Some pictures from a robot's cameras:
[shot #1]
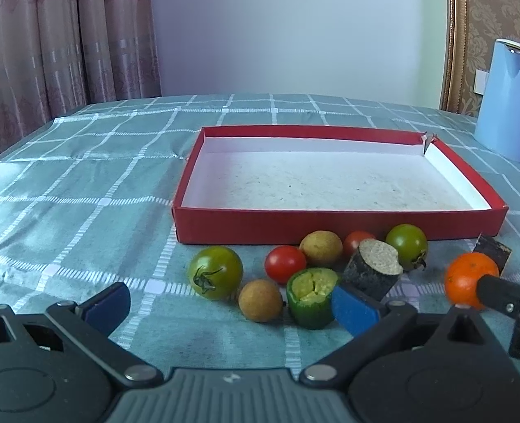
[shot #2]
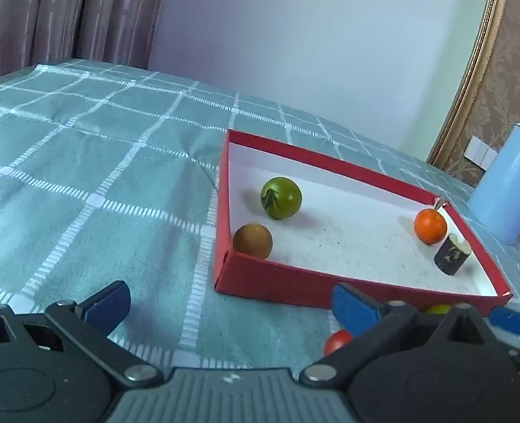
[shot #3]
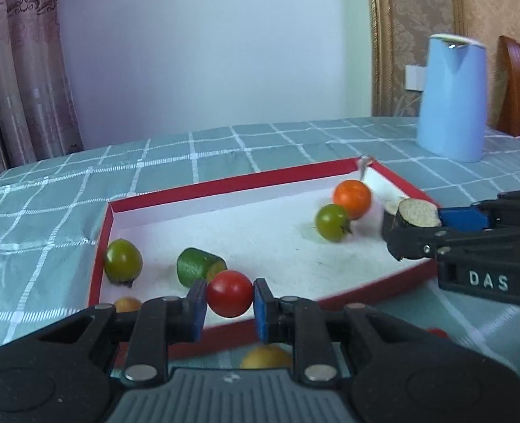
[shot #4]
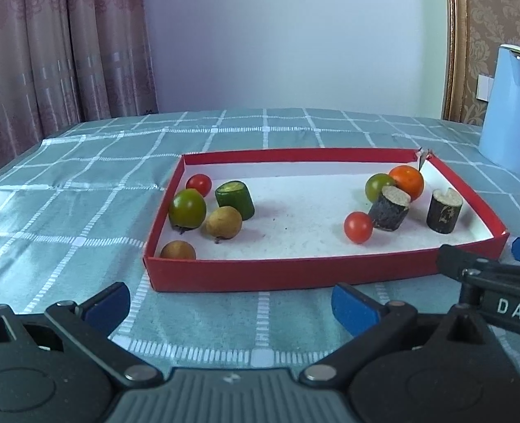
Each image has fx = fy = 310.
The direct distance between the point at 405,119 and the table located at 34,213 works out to 75.5 cm.
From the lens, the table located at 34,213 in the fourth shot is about 30.6 cm away.
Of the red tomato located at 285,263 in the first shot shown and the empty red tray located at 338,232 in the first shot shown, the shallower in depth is the red tomato.
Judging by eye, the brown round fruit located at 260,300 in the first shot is 17.2 cm from the camera.
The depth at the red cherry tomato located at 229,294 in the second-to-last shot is 13.9 cm.
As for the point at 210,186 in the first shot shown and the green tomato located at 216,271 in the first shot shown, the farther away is the point at 210,186 in the first shot shown.
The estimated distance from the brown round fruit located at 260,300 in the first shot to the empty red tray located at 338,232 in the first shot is 9.2 cm.
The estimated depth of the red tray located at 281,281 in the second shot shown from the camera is 17.4 cm.
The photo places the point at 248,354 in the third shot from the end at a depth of 15.2 cm.
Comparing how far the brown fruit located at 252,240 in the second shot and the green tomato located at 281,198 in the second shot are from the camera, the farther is the green tomato.
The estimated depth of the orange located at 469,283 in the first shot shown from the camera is 17.2 cm.
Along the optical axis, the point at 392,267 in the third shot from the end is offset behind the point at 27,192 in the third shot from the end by 8.6 cm.
